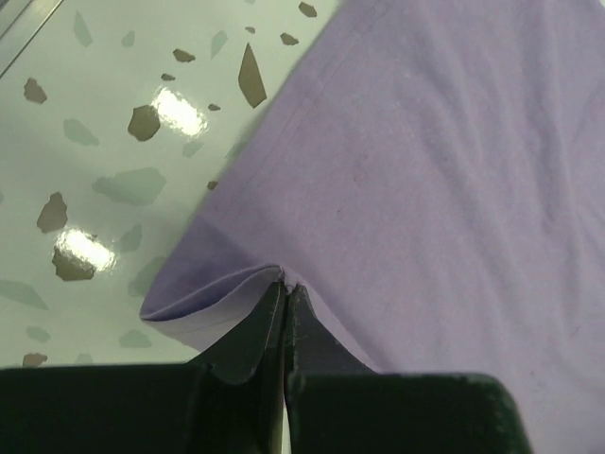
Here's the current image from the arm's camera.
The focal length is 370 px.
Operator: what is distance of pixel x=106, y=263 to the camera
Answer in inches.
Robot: 7.6 in
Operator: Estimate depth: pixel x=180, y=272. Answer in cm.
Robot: 20.5 cm
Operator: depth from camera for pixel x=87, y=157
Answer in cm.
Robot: 18.3 cm
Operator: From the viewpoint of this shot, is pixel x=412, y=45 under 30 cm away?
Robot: Yes
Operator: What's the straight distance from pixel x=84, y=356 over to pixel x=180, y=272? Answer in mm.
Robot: 67 mm
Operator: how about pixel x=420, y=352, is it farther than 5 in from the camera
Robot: Yes
